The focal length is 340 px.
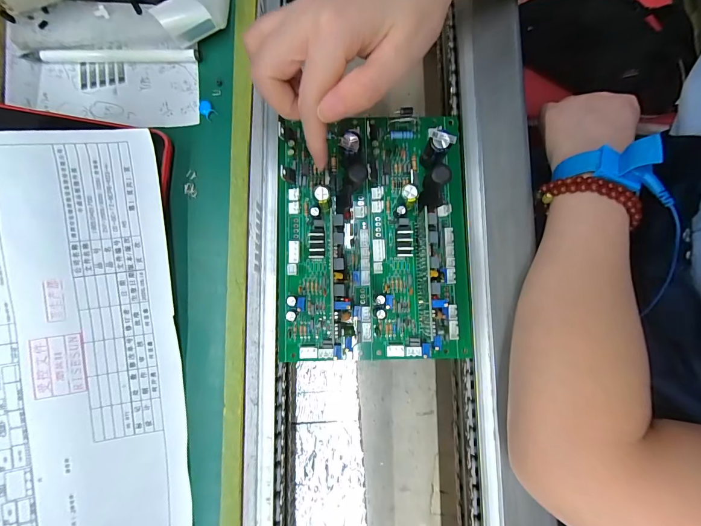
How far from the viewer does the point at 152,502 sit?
0.708 feet

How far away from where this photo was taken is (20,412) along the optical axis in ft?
0.677

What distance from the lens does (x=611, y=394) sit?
0.171 metres

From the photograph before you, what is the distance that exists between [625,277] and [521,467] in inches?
4.97

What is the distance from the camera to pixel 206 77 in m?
0.246

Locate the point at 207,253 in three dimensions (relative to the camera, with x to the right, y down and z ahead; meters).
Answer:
(-0.099, -0.006, 0.233)

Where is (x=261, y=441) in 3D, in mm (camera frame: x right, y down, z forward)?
(-59, 117, 223)

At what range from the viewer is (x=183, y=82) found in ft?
0.812

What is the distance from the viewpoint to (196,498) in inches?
8.46

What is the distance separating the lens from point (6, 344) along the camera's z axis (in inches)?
8.11

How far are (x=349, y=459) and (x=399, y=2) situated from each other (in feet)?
1.146

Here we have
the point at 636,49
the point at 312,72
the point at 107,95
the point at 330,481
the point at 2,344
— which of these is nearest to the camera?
the point at 312,72

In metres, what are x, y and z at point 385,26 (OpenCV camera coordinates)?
(0.017, -0.117, 0.168)

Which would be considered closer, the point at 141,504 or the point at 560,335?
the point at 560,335

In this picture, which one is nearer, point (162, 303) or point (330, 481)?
point (162, 303)

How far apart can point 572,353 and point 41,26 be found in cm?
41.0

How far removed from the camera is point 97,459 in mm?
214

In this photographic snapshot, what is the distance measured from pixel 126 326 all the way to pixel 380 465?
10.01 inches

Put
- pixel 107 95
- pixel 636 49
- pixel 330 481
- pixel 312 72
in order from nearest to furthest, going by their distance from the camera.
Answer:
pixel 312 72 → pixel 107 95 → pixel 330 481 → pixel 636 49

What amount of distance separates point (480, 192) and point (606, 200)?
7.7cm

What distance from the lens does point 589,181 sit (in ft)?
0.732

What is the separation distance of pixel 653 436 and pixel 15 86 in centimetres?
45.1

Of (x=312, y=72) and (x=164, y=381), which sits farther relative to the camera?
(x=164, y=381)
